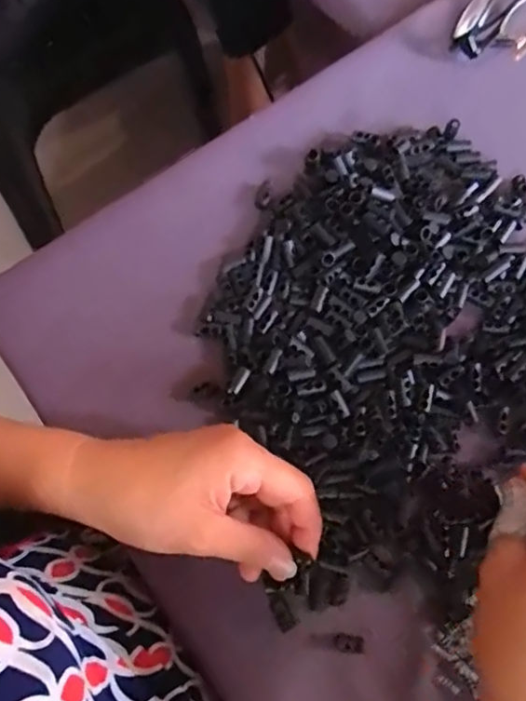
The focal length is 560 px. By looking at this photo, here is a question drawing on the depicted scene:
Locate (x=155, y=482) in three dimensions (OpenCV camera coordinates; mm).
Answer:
(-52, 64, 268)

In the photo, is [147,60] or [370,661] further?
[147,60]

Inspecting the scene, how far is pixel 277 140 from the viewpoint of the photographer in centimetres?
41.2

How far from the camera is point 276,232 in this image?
0.385 m

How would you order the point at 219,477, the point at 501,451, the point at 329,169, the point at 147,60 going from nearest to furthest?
1. the point at 219,477
2. the point at 501,451
3. the point at 329,169
4. the point at 147,60

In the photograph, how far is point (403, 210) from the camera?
0.376m

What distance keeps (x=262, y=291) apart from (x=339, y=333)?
0.059 m

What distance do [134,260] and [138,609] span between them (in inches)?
8.77

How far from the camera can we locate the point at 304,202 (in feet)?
1.268

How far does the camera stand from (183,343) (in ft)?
1.217

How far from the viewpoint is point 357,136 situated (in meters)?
0.411

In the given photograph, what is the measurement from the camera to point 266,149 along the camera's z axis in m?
0.411

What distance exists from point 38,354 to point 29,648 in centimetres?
19.9

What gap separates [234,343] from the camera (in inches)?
14.50

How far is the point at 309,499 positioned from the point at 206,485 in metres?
0.055

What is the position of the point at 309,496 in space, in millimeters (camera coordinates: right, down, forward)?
(24, 77, 286)

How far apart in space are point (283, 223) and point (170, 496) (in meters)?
0.204

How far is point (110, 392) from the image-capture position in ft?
1.180

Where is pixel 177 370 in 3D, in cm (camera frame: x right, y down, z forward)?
(-5.6, 1.4, 36.6)

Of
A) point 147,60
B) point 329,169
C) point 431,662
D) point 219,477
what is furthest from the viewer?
point 147,60

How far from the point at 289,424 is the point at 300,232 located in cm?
13.0

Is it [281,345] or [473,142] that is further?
[473,142]

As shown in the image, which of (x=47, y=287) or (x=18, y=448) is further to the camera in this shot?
(x=47, y=287)
